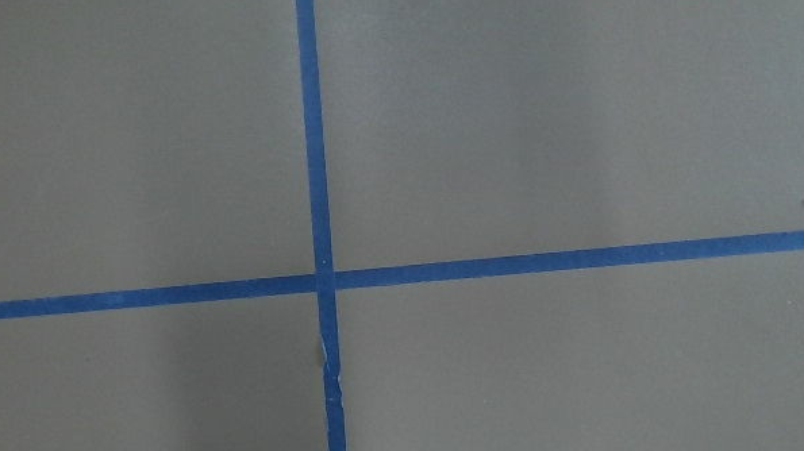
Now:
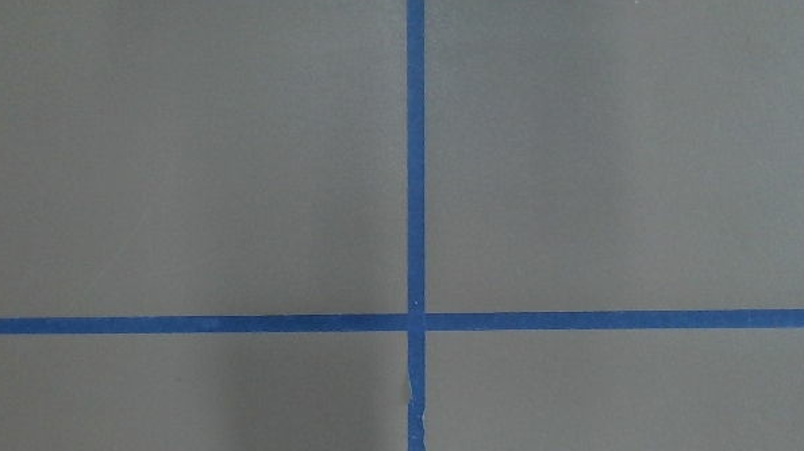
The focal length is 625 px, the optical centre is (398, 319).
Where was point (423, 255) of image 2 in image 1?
[327, 213]
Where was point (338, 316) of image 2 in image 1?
[245, 282]
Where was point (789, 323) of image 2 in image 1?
[703, 254]
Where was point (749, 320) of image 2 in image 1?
[662, 254]
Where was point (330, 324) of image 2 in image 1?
[237, 291]
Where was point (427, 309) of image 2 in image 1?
[336, 268]
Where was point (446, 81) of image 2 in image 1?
[338, 29]
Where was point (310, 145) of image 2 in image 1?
[202, 106]
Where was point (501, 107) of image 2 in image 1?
[397, 52]
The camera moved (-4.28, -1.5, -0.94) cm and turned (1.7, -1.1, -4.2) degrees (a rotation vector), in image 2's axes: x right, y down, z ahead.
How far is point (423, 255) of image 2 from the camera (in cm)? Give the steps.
Match in image 1: (327, 213)
Lens distortion: small
Corrected for the turn = (327, 213) rotated by (-1.7, 1.1, 4.2) degrees = (347, 228)
Shift in x = 347 - 423 = -76 px
Pixels from centre = 347 - 398 = -51 px
Depth = (focal length * move right - pixels from centre * move ahead) / shift = (625 * (-4.28) - (-51) * (-0.94)) / (-76) = (-2675 - 47.94) / (-76) = -2722.94 / (-76) = 35.8 cm
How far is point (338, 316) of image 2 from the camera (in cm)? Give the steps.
Match in image 1: (245, 282)
Lens distortion: small
Corrected for the turn = (245, 282) rotated by (-1.7, 1.1, 4.2) degrees = (260, 290)
Shift in x = 260 - 338 = -78 px
Pixels from centre = 260 - 398 = -138 px
Depth = (focal length * move right - pixels from centre * move ahead) / shift = (625 * (-4.28) - (-138) * (-0.94)) / (-78) = (-2675 - 129.72) / (-78) = -2804.72 / (-78) = 36.0 cm
